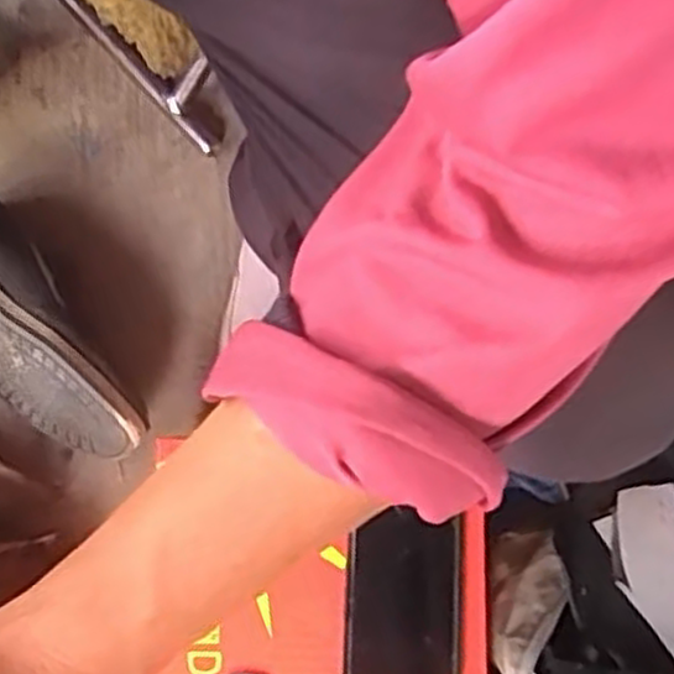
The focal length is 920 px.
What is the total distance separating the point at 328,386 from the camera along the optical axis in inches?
10.09

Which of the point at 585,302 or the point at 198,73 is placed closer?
the point at 585,302

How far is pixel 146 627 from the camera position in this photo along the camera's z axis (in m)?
0.281

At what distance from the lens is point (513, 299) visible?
0.818 feet

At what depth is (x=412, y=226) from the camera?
0.870 ft

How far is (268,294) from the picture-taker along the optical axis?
676 millimetres

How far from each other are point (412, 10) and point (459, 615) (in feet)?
1.266

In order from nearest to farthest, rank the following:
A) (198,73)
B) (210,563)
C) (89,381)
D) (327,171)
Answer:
(210,563)
(327,171)
(89,381)
(198,73)

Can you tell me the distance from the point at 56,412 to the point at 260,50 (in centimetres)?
38.0

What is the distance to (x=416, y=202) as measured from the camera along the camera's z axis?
0.272 m

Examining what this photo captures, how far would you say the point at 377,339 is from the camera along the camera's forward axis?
0.267 m

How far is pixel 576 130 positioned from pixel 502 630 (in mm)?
456

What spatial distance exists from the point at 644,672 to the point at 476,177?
0.474 m

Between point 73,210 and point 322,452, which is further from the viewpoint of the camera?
point 73,210

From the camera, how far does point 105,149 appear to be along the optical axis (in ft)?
2.485

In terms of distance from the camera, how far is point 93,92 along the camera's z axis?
756 millimetres

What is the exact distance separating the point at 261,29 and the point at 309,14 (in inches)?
1.10

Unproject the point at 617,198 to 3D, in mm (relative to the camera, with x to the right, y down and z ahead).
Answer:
(69, -34, 227)

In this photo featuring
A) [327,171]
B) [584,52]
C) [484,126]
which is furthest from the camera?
[327,171]

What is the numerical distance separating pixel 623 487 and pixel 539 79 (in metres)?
0.453

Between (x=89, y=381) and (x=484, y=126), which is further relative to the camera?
(x=89, y=381)

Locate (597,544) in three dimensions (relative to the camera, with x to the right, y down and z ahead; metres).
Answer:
(0.178, 0.142, 0.634)

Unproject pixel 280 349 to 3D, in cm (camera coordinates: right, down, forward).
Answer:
(-1.7, 0.4, 27.3)
